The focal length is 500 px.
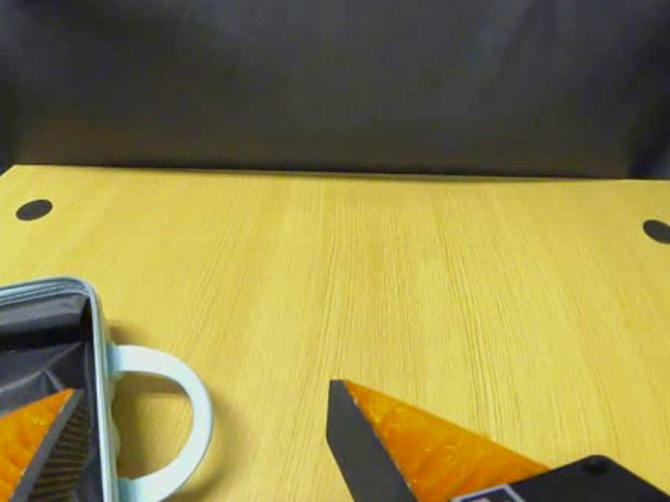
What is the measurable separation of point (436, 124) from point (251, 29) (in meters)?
0.285

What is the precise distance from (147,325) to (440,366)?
265 millimetres

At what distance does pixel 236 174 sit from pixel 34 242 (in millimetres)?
298

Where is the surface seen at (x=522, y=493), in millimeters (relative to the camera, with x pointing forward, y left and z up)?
(86, -44, -58)

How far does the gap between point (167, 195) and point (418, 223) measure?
32.8 centimetres

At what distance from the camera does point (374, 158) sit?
66.8 centimetres

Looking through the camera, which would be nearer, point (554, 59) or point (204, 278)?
point (204, 278)

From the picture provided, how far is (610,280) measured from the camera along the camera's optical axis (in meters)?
0.489

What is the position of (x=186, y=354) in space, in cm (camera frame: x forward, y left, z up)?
(39.8, 12.3, -10.4)

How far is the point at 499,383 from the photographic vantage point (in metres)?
0.388

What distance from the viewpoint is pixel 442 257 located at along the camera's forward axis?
52.2 centimetres

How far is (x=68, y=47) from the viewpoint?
1.790 ft

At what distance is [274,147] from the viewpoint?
2.150ft

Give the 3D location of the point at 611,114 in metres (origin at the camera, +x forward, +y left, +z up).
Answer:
(0.620, -0.431, 0.204)

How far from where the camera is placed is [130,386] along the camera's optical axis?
374 mm

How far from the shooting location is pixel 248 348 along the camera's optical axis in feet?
1.339

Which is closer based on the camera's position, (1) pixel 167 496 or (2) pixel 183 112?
(1) pixel 167 496

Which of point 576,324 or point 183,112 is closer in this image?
point 576,324

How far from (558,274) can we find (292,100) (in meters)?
0.414

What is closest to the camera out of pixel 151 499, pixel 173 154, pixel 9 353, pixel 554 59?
pixel 151 499

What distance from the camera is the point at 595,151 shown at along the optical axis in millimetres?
659

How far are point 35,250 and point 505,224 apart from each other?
572 millimetres

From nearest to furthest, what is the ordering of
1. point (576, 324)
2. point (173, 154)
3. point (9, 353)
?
point (9, 353) < point (576, 324) < point (173, 154)
